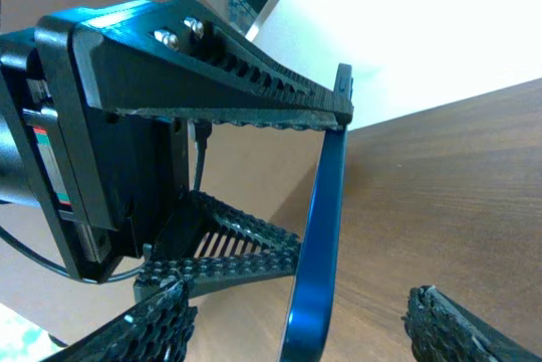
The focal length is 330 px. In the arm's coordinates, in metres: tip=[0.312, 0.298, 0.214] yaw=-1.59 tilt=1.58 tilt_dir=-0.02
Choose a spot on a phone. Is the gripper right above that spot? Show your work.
Phone: pixel (322, 231)
Going straight down, the gripper lands: below the image
Error right in the image ≈ 0.021 m
Error up in the image ≈ -0.004 m
Image right, in the arm's axes = (cos(yaw), sin(yaw)) = (cos(-1.59), sin(-1.59)) = (-0.019, -1.000)
Image up, in the arm's axes = (-sin(yaw), cos(yaw)) = (1.000, -0.019)
Move = error right × image right + error up × image up = 0.021 × (-0.019, -1.000) + (-0.004) × (1.000, -0.019) = (-0.004, -0.021) m
Target = tip + move = (0.312, 0.298) + (-0.004, -0.021) = (0.308, 0.277) m
Distance to move = √((-0.004)² + (-0.021)²) = 0.021 m
Lined up (within 0.02 m)? 0.021 ≥ 0.02, so no
